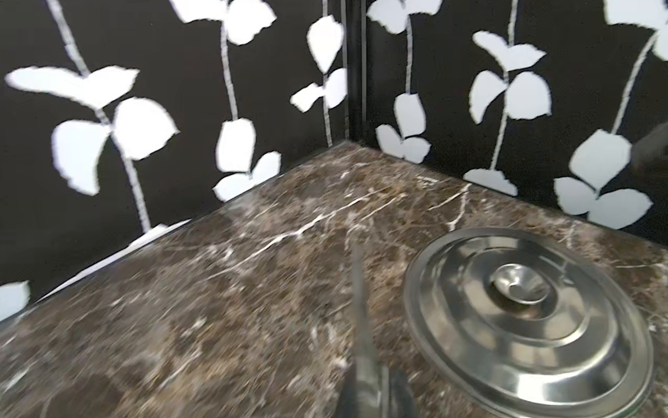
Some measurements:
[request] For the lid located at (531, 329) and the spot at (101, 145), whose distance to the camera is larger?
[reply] It's the spot at (101, 145).
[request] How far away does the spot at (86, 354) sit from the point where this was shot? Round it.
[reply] Roughly 39cm from the viewpoint.
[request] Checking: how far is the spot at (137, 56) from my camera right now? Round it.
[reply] 47cm.
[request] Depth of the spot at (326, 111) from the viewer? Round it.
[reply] Approximately 76cm.
